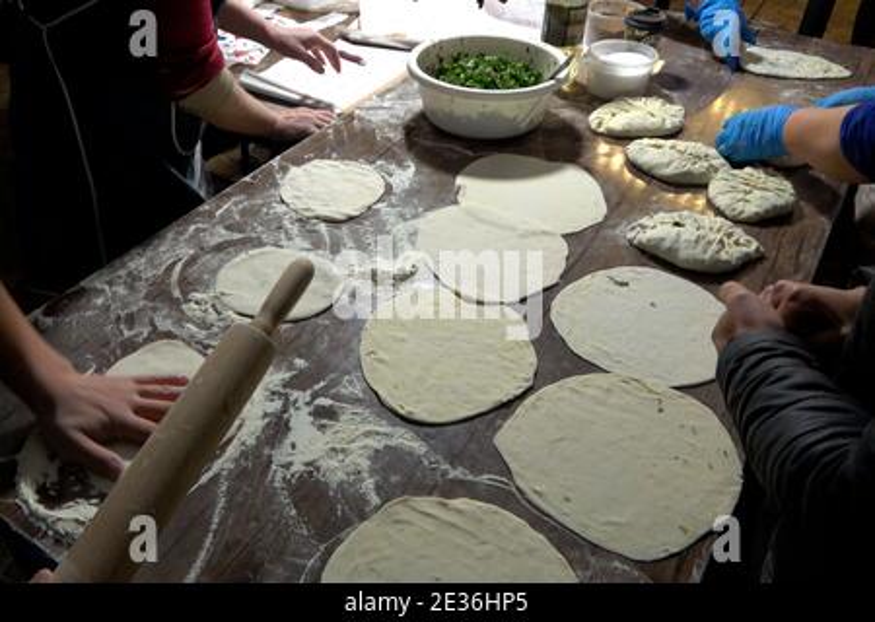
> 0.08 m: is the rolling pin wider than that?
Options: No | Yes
No
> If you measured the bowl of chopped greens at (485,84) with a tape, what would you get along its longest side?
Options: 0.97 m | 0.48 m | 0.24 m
0.24 m
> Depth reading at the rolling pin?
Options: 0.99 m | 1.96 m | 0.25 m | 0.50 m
0.99 m
